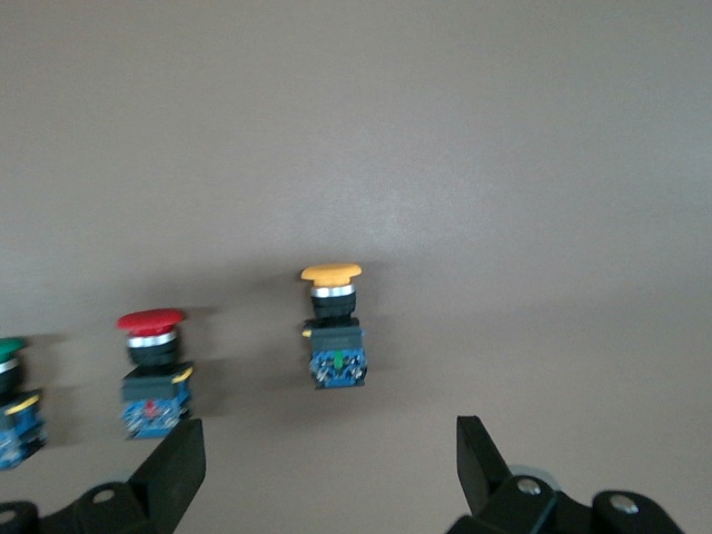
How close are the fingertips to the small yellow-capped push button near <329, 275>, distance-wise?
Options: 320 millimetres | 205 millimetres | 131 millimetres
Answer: 131 millimetres
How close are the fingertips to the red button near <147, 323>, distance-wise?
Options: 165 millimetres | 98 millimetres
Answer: 165 millimetres
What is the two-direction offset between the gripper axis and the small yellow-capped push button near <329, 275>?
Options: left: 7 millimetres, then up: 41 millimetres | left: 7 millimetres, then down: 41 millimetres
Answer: left: 7 millimetres, then up: 41 millimetres
